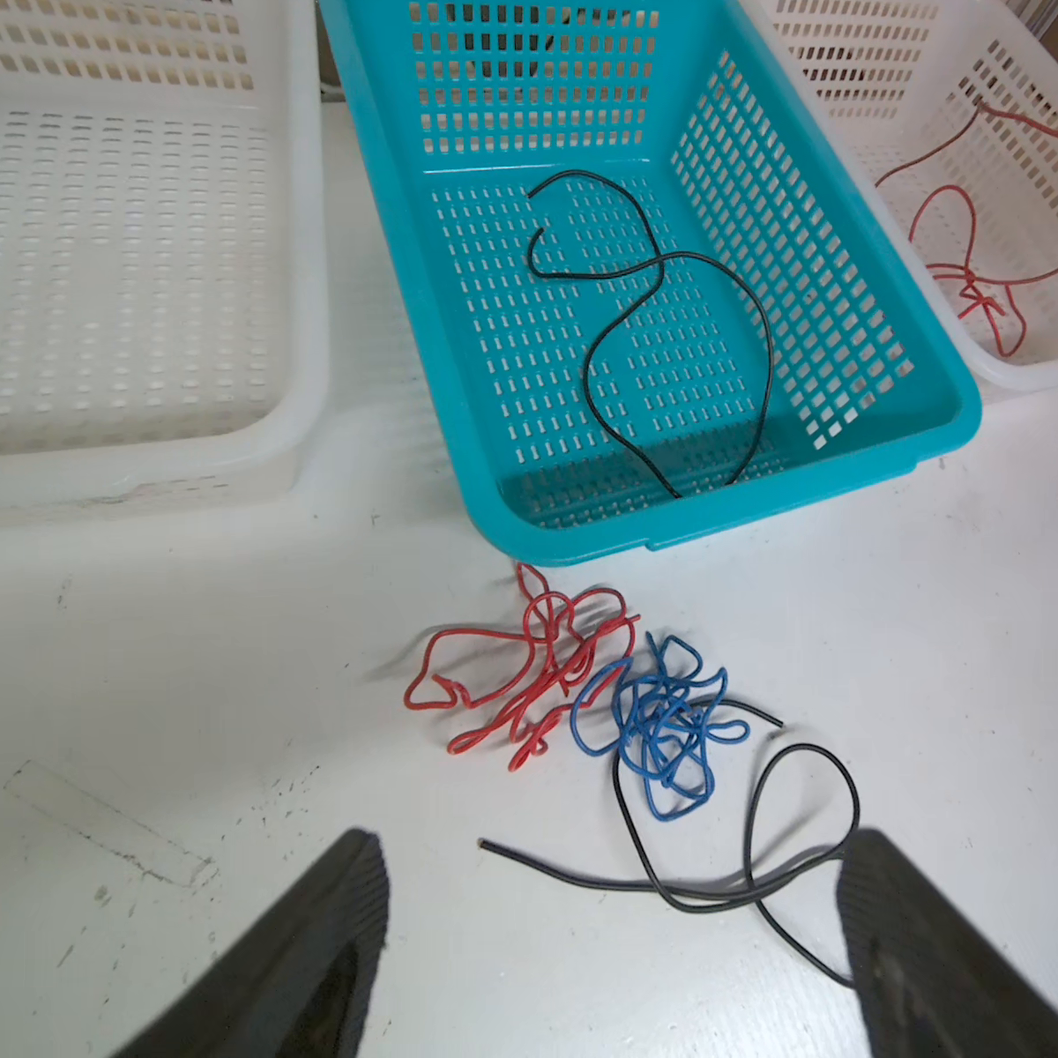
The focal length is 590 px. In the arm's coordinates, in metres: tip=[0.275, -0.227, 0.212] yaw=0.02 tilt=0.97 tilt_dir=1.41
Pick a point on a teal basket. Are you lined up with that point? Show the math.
Teal basket: pixel (490, 93)
Where the gripper would land if lowered straight down: (504, 858)
Error right in the picture ≈ -0.052 m
Error up in the picture ≈ 0.422 m
Picture right, in the arm's axes = (cos(yaw), sin(yaw)) = (cos(0.02), sin(0.02)) = (1.000, 0.020)
Picture up, in the arm's axes = (-sin(yaw), cos(yaw)) = (-0.020, 1.000)
Move = error right × picture right + error up × picture up = -0.052 × (1.000, 0.020) + 0.422 × (-0.020, 1.000) = (-0.060, 0.421) m
Goal = tip + move = (0.275, -0.227) + (-0.060, 0.421) = (0.215, 0.194) m
Distance to move = √((-0.060)² + 0.421²) = 0.425 m
Lined up (within 0.02 m)? 0.425 ≥ 0.02, so no
